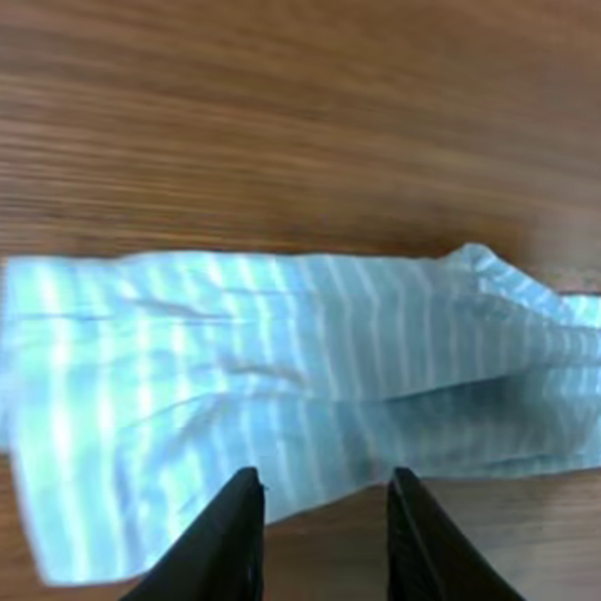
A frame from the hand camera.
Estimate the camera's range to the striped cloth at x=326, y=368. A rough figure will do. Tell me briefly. Somewhere near 8 inches.
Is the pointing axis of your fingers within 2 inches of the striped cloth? Yes.
